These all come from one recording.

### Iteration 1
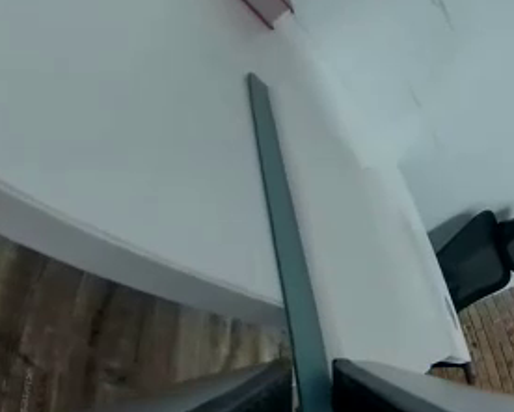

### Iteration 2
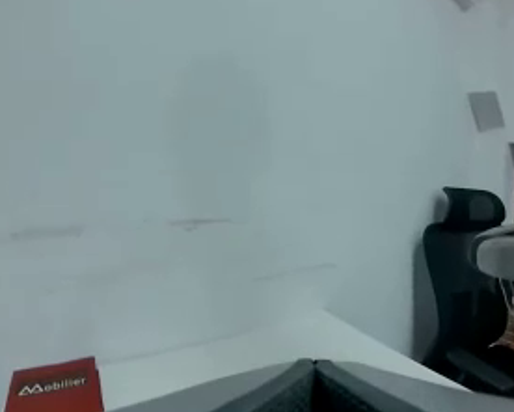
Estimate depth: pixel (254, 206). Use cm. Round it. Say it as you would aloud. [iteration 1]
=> Fourteen centimetres.
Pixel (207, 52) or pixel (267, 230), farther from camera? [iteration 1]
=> Pixel (207, 52).
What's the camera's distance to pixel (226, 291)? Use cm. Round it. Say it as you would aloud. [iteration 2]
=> Sixty-four centimetres.
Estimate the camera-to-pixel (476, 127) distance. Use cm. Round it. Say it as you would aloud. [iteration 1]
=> Sixty-seven centimetres.
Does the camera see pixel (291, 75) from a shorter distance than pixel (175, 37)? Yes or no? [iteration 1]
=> No.
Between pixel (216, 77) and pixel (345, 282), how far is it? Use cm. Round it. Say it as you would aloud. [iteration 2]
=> Sixty-six centimetres.
